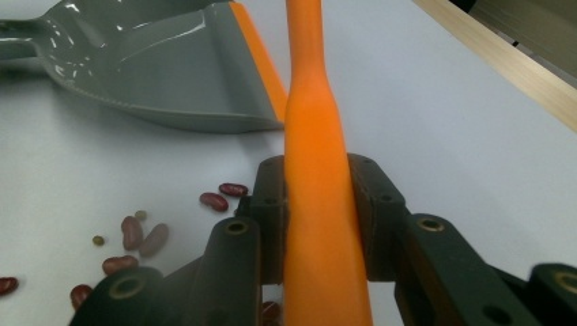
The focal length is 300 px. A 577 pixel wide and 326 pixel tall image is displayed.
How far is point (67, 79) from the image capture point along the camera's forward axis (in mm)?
171

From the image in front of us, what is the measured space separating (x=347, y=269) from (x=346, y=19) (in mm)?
295

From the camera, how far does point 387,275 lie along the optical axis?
78mm

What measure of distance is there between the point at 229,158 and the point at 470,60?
0.245 metres

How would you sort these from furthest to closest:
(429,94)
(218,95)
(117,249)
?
(429,94)
(218,95)
(117,249)

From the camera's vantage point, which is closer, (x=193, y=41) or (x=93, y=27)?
(x=93, y=27)

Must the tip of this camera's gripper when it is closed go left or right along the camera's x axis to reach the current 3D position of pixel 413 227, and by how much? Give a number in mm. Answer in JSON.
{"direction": "right", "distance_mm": 20}

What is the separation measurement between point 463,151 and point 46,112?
0.279 m

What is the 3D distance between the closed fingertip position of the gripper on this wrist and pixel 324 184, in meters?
0.031

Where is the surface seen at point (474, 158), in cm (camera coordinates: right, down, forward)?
(12.5, -0.3, 19.7)

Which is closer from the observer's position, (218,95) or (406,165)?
(406,165)

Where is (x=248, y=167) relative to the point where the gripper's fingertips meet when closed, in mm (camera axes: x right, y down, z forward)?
(-33, -3, 65)

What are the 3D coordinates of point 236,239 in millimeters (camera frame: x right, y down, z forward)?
(-12, 17, 66)

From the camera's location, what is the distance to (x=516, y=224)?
16.8cm

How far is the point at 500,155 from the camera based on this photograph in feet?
0.659

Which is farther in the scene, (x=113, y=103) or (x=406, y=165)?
(x=406, y=165)

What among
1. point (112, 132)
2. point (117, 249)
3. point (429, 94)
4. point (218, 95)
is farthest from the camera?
point (429, 94)

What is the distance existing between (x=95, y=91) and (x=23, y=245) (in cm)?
10.7

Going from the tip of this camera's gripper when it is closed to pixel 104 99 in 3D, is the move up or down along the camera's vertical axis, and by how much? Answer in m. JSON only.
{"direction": "up", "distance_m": 0.040}

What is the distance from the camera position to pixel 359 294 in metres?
0.068

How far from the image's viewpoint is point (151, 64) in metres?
0.229

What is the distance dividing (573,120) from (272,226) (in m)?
0.324

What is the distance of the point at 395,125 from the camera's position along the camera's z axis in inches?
8.32

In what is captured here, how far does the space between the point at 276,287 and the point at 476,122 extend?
0.191m

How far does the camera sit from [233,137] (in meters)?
0.191

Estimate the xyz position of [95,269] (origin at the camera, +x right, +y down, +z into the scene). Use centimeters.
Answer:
(-8.8, 4.9, 13.5)

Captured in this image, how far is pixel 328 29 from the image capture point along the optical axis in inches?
11.42
